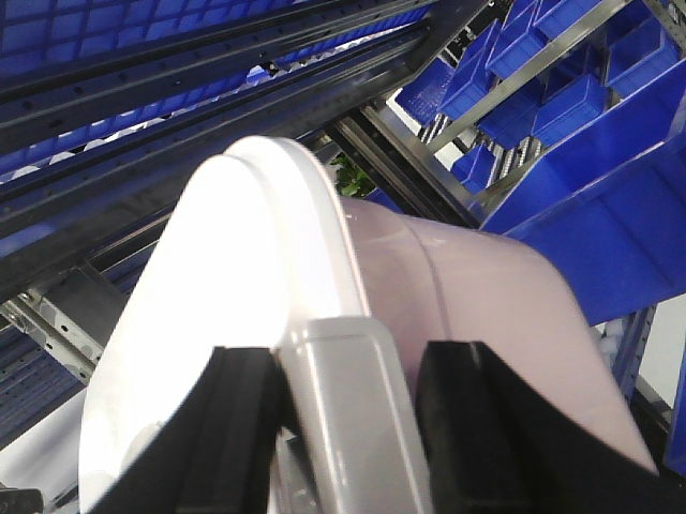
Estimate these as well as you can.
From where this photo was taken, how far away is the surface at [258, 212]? 132 millimetres
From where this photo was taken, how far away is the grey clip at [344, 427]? 86 millimetres
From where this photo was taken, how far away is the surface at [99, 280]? 580 millimetres
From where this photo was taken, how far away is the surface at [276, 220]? 126 millimetres
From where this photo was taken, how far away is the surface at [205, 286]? 153 millimetres
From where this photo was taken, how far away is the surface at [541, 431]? 81 millimetres
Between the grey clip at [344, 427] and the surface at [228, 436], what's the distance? 18 millimetres
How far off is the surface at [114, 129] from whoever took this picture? 492 millimetres
